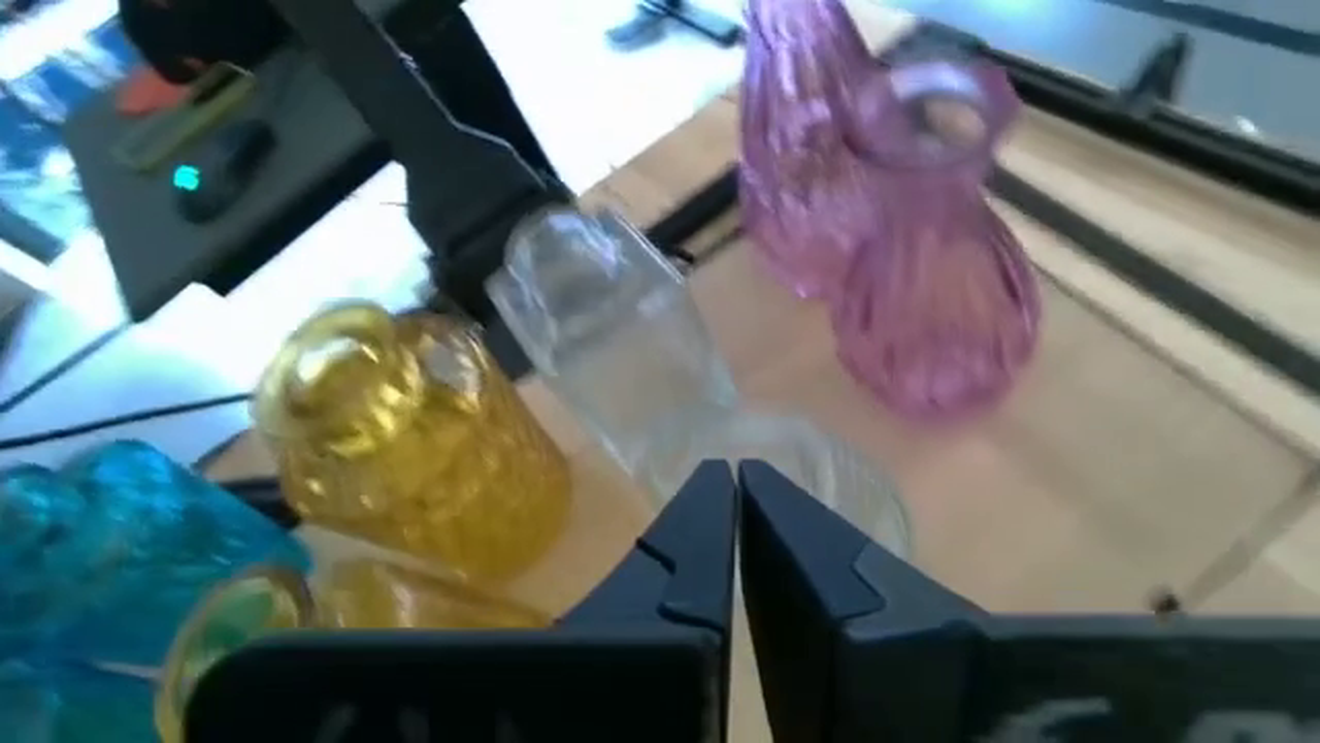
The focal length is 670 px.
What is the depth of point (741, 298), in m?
0.28
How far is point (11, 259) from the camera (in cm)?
240.5
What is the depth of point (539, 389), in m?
0.28
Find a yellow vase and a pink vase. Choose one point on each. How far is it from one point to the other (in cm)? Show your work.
Yellow vase: pixel (423, 467), depth ≈ 18.9 cm
Pink vase: pixel (937, 300), depth ≈ 17.6 cm
Gap across the image ≈ 14.8 cm
Depth gap = 18.9 − 17.6 = 1.3 cm
Distance = √(gap across the image² + depth gap²) = √(14.8² + 1.3²) = 14.9 cm
